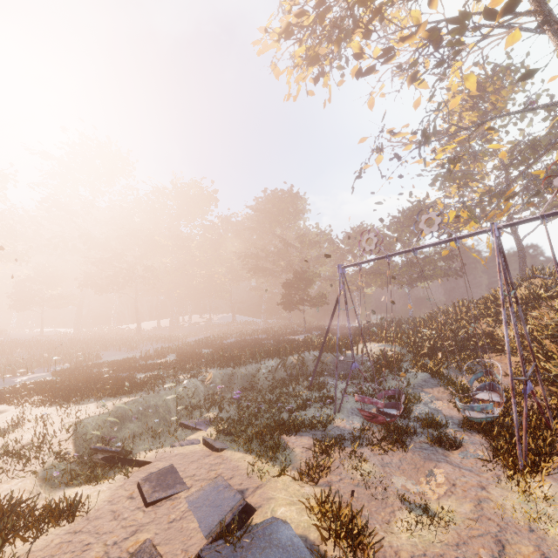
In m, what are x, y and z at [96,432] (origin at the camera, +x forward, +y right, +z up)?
(9.70, -6.35, -5.32)

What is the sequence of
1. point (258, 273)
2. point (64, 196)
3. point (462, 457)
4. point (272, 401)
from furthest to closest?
point (64, 196)
point (258, 273)
point (272, 401)
point (462, 457)

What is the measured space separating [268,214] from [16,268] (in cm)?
6027

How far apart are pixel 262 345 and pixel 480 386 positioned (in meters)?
20.3

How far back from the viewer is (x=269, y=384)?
16.3 m

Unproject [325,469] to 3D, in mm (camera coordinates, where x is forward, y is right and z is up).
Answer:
(7082, 1184, -4836)

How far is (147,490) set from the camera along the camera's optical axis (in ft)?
24.0

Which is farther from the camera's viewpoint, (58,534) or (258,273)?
(258,273)

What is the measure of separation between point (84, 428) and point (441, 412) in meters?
13.7

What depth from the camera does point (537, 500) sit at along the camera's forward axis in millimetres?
5672

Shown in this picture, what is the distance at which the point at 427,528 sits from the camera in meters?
5.33

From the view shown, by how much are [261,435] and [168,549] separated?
4.81m

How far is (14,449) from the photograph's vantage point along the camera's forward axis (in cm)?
909

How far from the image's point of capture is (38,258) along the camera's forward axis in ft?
205

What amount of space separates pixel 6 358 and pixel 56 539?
1418 inches

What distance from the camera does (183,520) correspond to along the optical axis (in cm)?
621

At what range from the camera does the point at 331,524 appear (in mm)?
5641

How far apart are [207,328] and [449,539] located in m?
75.1

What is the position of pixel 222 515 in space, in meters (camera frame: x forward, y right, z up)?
(6.14, -1.24, -5.21)

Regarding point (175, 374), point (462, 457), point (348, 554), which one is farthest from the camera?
point (175, 374)

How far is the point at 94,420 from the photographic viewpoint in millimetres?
10883

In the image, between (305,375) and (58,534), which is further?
(305,375)

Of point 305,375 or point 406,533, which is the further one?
point 305,375
